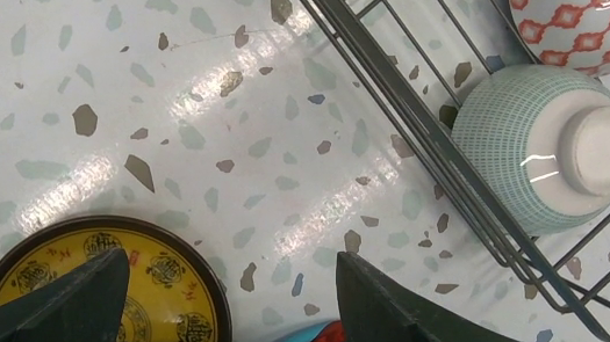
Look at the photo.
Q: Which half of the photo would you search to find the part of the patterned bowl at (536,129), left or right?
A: right
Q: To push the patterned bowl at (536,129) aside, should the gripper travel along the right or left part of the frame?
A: right
